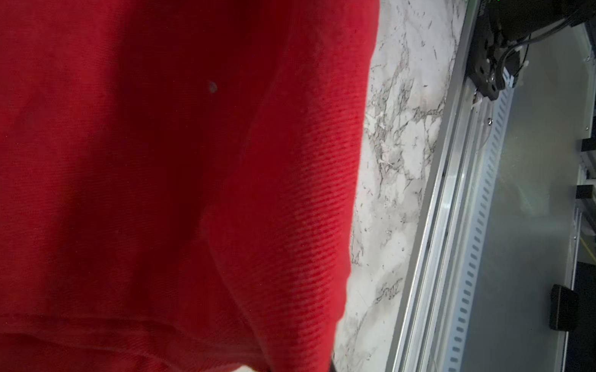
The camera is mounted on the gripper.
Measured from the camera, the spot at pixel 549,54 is 50 cm away.
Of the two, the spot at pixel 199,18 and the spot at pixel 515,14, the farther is the spot at pixel 515,14.
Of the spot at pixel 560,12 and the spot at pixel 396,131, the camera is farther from the spot at pixel 560,12.
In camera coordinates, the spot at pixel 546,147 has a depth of 49 cm.
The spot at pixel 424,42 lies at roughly 28 cm from the camera.
